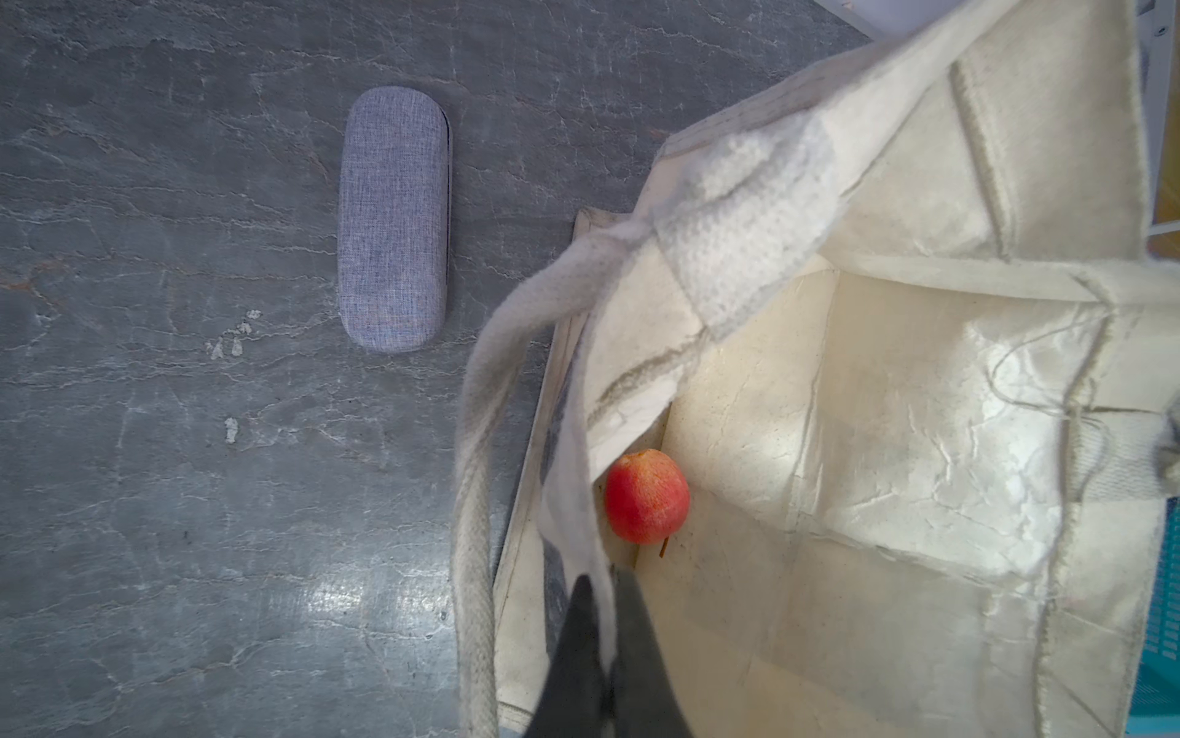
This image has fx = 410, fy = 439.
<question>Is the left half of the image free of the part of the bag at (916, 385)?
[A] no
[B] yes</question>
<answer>[B] yes</answer>
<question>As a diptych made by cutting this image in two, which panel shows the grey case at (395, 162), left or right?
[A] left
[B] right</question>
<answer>[A] left</answer>
